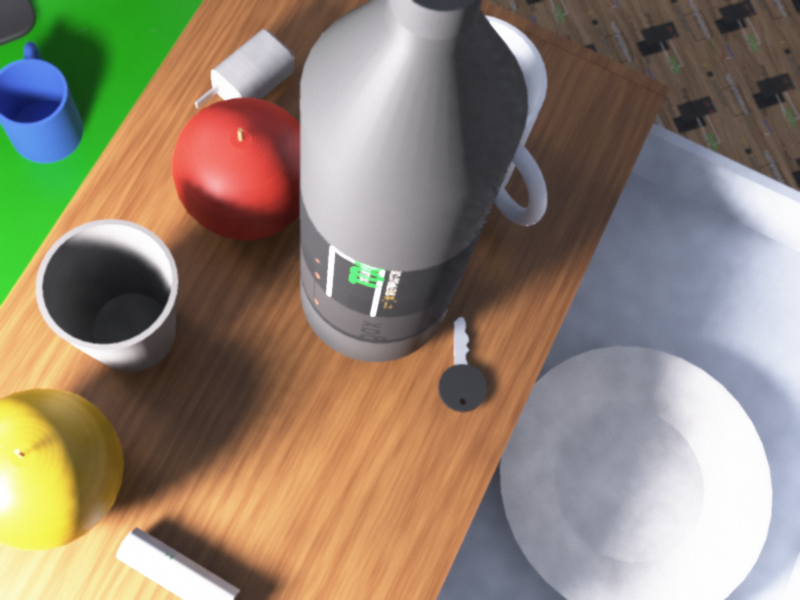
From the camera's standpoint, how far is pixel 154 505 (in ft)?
1.88

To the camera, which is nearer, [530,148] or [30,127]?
[530,148]

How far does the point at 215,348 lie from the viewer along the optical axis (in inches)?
23.75

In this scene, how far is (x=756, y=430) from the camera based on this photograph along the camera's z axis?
27.51 inches

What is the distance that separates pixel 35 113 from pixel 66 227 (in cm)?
52.3

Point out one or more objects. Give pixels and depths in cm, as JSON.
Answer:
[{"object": "cup", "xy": [111, 293], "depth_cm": 59.7}, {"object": "plate", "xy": [636, 480], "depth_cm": 67.7}]

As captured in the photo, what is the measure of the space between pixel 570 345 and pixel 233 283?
0.766 feet

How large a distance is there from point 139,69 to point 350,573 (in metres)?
0.72

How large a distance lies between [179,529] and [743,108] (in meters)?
1.96

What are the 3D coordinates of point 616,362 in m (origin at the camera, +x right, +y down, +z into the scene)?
(0.142, 0.041, 0.688)

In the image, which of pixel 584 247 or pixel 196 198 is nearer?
pixel 196 198

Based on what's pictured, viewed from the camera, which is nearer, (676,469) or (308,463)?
(308,463)

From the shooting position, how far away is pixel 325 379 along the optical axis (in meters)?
0.60

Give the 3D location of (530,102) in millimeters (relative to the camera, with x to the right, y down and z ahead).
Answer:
(74, -112, 595)

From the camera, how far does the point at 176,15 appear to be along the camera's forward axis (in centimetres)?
114.1

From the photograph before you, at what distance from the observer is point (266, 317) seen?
0.61 m

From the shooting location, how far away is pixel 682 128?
87.51 inches

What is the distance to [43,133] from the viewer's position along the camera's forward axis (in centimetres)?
101.8
